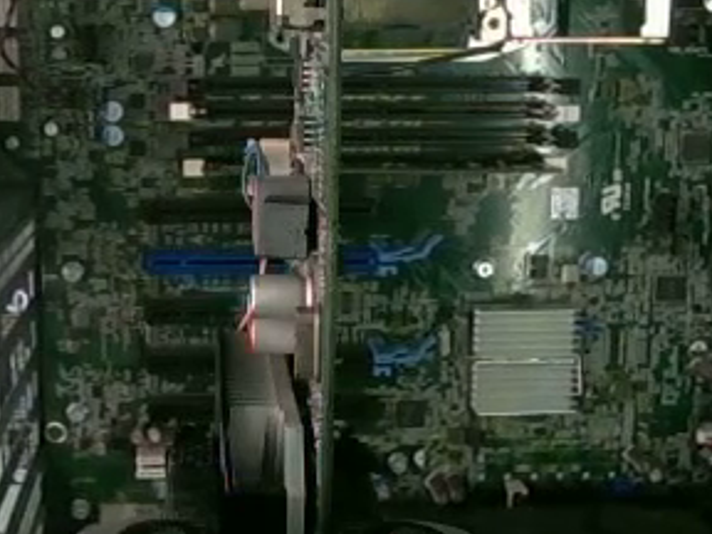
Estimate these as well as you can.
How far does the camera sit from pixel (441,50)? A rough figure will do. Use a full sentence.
Along the camera's viewing axis, pixel (441,50) is 15 in out.

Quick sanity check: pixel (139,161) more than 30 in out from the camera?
no

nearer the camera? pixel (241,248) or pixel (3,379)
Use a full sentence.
Of pixel (241,248) and pixel (3,379), the one in front from the camera's view is pixel (3,379).

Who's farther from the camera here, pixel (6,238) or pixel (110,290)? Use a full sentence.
Checking pixel (6,238) against pixel (110,290), the farther from the camera turns out to be pixel (110,290).

